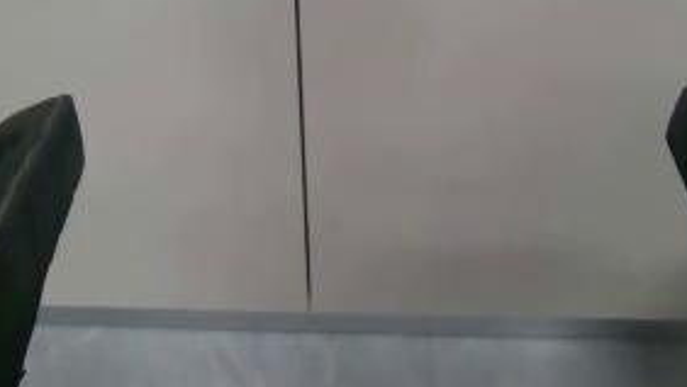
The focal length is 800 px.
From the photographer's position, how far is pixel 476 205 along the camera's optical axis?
0.61 m

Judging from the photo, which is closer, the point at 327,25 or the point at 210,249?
the point at 327,25

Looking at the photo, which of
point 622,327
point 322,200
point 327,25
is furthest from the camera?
point 622,327

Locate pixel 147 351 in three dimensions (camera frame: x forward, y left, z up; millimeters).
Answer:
(814, 199, -159)

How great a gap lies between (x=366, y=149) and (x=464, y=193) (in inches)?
3.35

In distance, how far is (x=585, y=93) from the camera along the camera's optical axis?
530mm

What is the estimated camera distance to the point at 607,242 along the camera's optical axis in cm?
64.1

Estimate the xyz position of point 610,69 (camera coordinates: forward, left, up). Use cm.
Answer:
(51.5, -17.0, 8.0)

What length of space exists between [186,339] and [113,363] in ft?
0.25

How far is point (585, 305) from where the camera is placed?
699mm

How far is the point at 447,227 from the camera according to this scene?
631 mm

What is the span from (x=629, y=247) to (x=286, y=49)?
324mm

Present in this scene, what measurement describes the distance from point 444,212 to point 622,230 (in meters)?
0.14

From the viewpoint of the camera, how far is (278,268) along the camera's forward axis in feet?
2.22

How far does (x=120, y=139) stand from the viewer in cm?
57.3

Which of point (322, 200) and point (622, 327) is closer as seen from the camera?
point (322, 200)

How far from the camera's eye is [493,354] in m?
0.82

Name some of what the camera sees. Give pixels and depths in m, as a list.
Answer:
- cabinet doors (522, 25): 0.492 m
